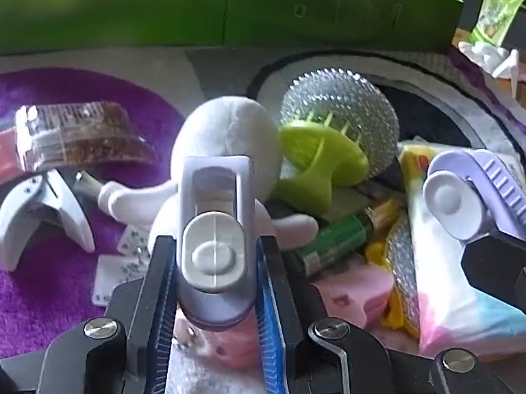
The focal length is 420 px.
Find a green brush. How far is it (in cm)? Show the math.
Location: (317, 151)
Edge pixels: (281, 139), (395, 145)
Apparent size = sqrt((395 - 281)^2 + (145 - 139)^2) = 114 px
Actual size ≈ 6.6 cm
Depth = focal length * actual size / apparent size = 420 * 6.6 / 114 = 24.3 cm
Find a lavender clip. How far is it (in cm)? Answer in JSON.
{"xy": [482, 199], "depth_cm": 10.9}
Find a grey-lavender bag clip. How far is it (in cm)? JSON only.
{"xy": [214, 219], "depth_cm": 10.5}
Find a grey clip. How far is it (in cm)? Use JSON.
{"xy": [43, 212], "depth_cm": 21.4}
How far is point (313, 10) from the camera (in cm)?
38.4
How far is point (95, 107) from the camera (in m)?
0.273
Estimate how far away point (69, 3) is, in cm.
33.9
